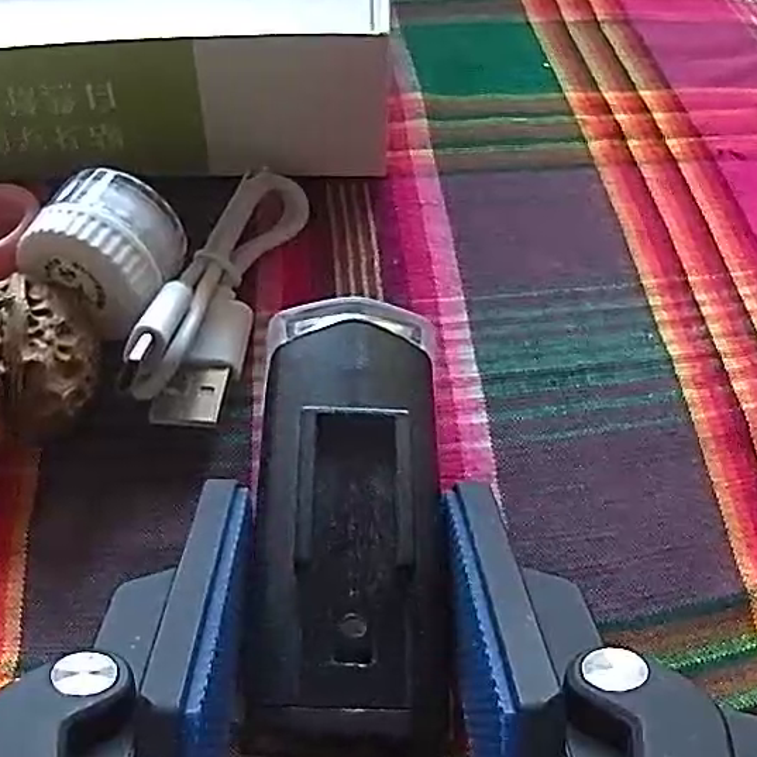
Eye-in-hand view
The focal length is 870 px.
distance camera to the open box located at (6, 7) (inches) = 9.6
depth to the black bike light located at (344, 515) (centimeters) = 10.7
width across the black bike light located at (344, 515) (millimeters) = 23
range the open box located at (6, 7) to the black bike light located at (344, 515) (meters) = 0.206
